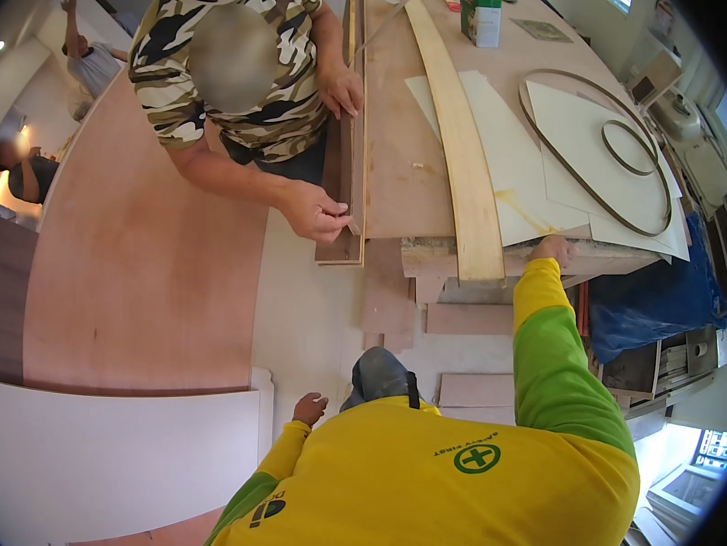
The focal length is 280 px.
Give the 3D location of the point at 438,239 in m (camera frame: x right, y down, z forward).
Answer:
(0.166, -0.073, 0.606)

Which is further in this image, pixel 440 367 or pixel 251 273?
pixel 251 273

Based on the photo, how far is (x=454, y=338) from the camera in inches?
52.17

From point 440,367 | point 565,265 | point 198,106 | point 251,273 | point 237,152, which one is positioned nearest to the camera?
point 198,106

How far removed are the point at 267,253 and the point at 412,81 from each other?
1310mm

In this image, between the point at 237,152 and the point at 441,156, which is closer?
the point at 441,156

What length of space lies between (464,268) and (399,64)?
755mm

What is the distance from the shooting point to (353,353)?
1365 mm

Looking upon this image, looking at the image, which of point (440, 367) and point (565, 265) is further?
point (440, 367)

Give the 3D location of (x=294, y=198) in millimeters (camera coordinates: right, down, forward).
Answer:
(-106, -115, 415)

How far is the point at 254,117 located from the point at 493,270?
0.62 meters

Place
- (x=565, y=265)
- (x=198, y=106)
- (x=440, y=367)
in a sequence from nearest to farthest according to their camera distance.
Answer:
1. (x=198, y=106)
2. (x=565, y=265)
3. (x=440, y=367)

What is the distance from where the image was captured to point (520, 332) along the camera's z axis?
34.4cm

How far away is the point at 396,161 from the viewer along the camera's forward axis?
25.93 inches

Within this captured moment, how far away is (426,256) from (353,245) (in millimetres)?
164

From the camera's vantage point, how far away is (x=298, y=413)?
0.61 m

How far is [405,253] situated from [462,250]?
0.423ft

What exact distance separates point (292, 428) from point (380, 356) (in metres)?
0.35

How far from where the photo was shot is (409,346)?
4.388ft

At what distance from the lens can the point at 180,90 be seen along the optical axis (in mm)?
339

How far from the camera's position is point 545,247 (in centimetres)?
51.8

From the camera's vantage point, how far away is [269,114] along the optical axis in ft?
1.80

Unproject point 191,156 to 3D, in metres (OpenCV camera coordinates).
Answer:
(-0.327, -0.229, 0.435)
